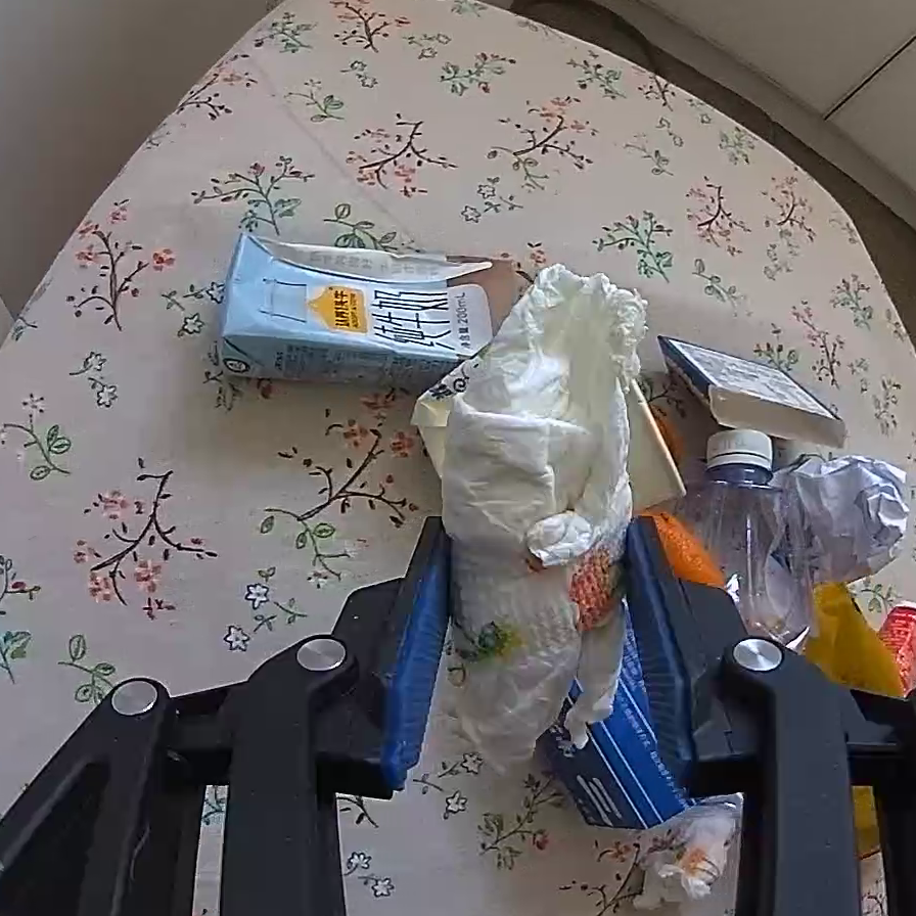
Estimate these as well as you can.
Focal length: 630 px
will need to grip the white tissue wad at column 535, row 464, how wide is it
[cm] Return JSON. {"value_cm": 3.3}
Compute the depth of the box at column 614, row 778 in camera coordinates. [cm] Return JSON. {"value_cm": 17.2}
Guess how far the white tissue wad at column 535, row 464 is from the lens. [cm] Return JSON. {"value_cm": 10.1}
